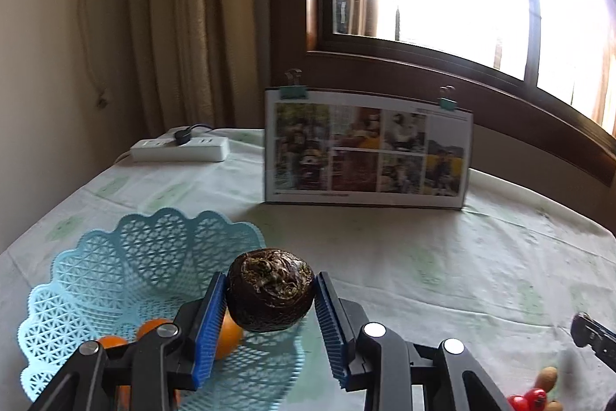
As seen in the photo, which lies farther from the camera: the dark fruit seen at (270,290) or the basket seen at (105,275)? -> basket
